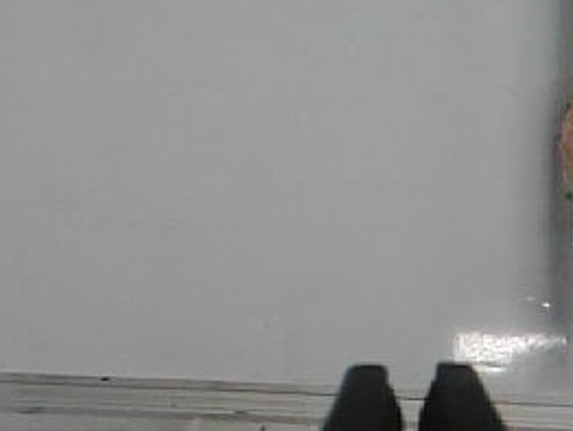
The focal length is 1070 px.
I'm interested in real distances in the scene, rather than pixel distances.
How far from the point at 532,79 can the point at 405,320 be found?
3.40 inches

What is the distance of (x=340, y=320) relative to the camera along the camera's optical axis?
327 millimetres

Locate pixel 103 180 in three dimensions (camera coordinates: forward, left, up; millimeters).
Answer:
(339, 55, 11)

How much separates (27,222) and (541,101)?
0.162 meters

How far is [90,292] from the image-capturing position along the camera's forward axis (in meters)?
0.334

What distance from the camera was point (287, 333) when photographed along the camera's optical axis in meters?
0.328

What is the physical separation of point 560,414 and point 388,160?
0.303 feet

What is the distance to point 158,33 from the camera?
0.347m

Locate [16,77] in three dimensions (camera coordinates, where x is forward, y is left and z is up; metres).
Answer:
(0.348, 0.083, 0.043)

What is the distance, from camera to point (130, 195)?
0.338m

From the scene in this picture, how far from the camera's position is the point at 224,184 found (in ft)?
1.104

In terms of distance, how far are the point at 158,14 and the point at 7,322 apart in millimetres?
104

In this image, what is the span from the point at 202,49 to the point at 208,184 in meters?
0.044

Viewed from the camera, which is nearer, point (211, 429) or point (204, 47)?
point (211, 429)

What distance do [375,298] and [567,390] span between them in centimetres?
6.4

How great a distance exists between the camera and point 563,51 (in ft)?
1.104

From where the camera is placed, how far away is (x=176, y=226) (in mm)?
335

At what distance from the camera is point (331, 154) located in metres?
0.336

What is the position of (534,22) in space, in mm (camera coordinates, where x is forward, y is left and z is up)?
(339, -80, 62)
